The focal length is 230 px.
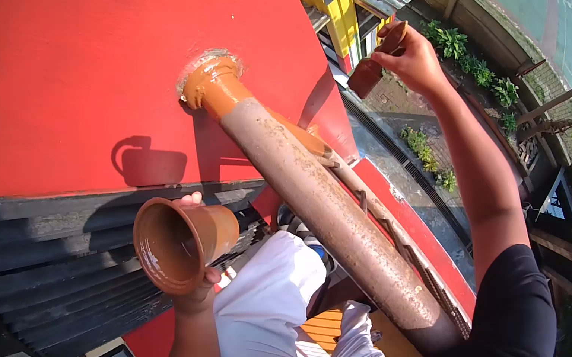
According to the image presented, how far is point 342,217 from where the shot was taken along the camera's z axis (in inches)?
6.57

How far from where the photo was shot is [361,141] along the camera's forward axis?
5446mm

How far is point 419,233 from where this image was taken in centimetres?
60.5

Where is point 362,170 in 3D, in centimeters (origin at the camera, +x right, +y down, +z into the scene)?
(22.5, -2.3, 65.1)

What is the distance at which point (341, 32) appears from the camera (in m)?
3.447

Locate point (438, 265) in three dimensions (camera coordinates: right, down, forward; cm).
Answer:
(48.5, 27.4, 57.4)

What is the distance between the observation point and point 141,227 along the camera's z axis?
0.186 metres

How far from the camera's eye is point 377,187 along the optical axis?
2.087 ft

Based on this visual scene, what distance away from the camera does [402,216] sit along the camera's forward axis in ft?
2.040

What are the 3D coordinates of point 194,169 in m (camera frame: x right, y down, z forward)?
(-0.155, -0.016, 0.365)

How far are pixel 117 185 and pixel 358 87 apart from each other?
43.2 centimetres

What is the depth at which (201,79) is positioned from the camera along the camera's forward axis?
0.196 metres

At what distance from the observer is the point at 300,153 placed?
0.184 m
